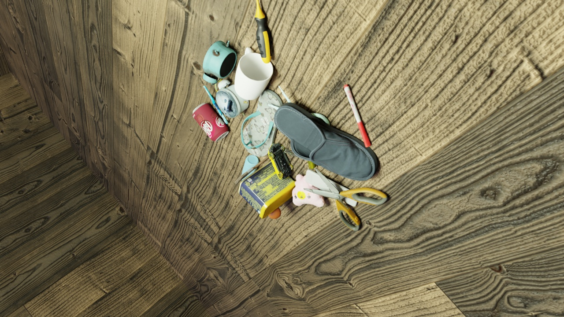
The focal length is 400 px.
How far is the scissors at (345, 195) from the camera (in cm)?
98.9
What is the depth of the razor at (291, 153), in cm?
104.7
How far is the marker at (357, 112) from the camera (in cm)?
84.0
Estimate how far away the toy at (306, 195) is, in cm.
108.1
